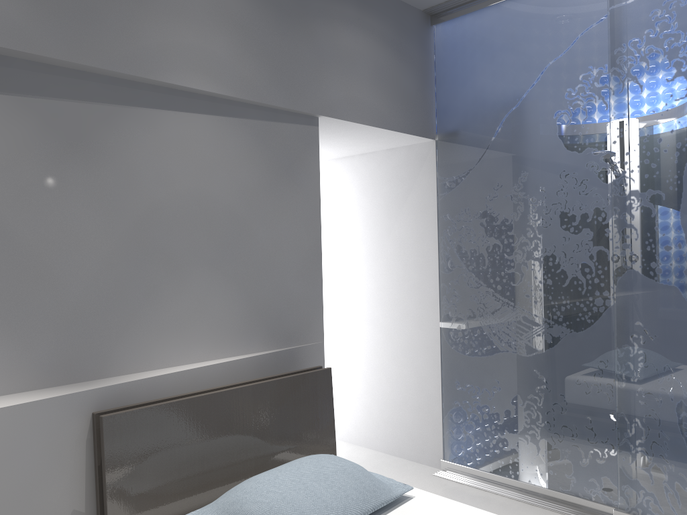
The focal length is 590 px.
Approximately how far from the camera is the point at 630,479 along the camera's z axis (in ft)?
9.16

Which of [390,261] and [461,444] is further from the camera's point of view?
[390,261]

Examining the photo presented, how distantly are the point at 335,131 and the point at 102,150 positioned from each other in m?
1.41

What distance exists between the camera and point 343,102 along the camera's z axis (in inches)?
118

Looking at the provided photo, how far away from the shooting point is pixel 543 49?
121 inches

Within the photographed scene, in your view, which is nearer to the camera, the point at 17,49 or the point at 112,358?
the point at 17,49

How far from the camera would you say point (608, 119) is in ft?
9.35

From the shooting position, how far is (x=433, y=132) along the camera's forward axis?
11.7 ft

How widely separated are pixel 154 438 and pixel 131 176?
958 mm

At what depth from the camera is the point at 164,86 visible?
7.64ft

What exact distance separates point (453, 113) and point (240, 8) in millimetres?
1446

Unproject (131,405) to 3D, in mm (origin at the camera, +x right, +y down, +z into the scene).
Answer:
(-734, 511, 2056)

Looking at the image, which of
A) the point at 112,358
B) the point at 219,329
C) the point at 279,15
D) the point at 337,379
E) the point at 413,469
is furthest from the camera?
the point at 337,379

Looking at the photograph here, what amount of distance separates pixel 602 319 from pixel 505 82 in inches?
53.2

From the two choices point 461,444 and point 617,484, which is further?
point 461,444

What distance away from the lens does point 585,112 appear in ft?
9.60

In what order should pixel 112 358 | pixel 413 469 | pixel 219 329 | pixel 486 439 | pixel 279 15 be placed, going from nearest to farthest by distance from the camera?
pixel 112 358
pixel 219 329
pixel 279 15
pixel 486 439
pixel 413 469

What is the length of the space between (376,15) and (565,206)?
4.67 feet

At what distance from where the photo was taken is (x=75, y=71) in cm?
209

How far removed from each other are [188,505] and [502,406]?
1.85m

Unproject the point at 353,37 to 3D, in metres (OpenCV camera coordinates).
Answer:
(0.05, -1.13, 3.06)

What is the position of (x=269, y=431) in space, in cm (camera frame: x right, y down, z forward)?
(-30, 70, 238)

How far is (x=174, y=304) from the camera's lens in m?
2.34
